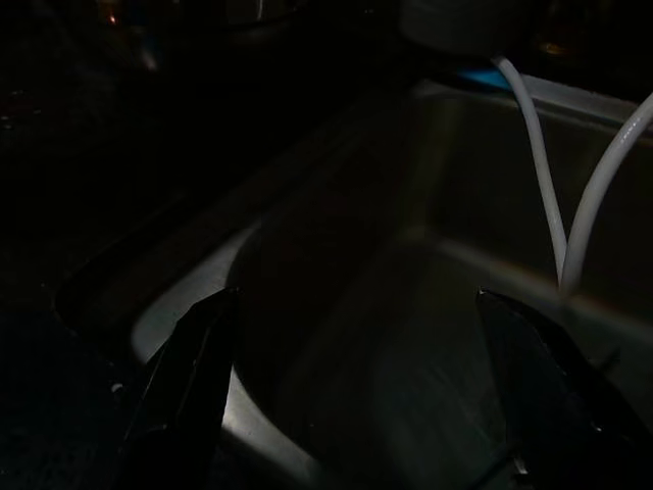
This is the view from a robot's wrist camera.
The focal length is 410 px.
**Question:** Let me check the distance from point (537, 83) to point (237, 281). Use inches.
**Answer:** approximately 12.8 inches

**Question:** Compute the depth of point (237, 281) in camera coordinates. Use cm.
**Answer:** approximately 22.2 centimetres

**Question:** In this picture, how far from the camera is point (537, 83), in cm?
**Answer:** approximately 36.9 centimetres

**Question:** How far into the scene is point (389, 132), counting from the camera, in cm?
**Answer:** approximately 35.6 centimetres

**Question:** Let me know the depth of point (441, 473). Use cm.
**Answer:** approximately 34.2 centimetres

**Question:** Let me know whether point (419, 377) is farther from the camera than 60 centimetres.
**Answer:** no

